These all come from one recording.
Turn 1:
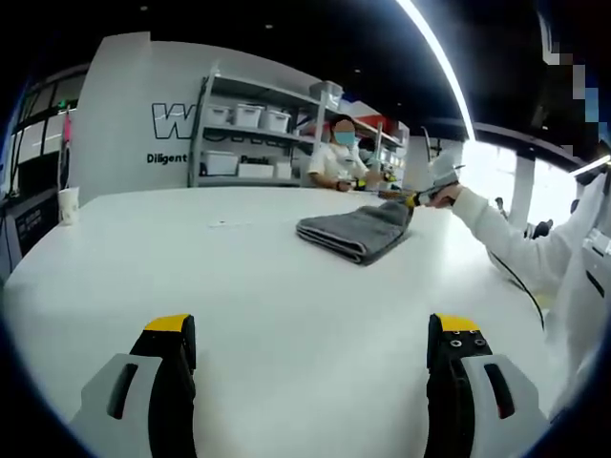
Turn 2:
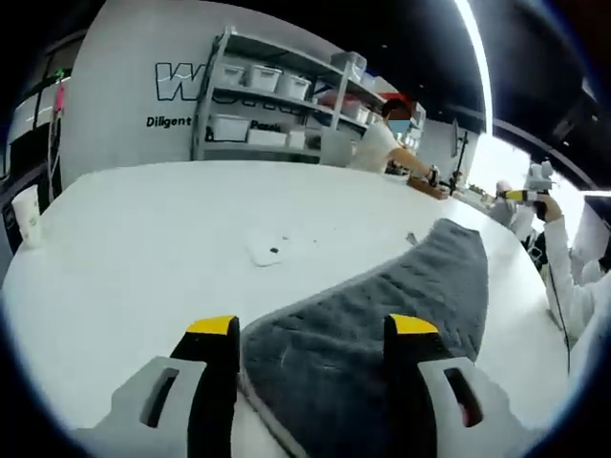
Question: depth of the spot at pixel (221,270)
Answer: 19 cm

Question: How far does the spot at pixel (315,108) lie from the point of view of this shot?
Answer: 202 cm

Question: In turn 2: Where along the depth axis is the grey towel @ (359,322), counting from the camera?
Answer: 16 cm

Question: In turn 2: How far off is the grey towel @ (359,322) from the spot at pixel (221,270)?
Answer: 14 cm

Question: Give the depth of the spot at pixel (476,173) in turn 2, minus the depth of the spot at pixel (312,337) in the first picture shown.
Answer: 370 cm

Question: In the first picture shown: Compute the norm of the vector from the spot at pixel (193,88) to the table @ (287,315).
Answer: 289 cm

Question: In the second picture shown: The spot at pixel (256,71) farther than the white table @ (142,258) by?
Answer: 121 cm

